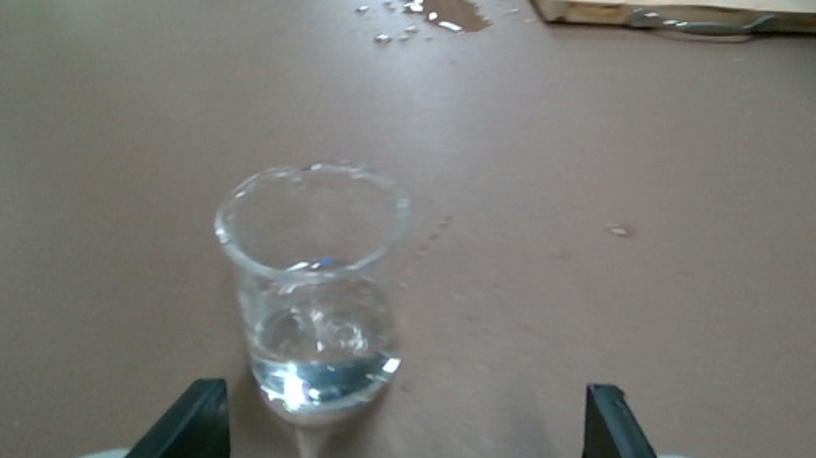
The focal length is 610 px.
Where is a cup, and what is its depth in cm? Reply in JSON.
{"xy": [310, 237], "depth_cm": 21.1}
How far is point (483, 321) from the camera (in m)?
0.210
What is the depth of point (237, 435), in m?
0.169
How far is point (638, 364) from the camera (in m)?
0.199
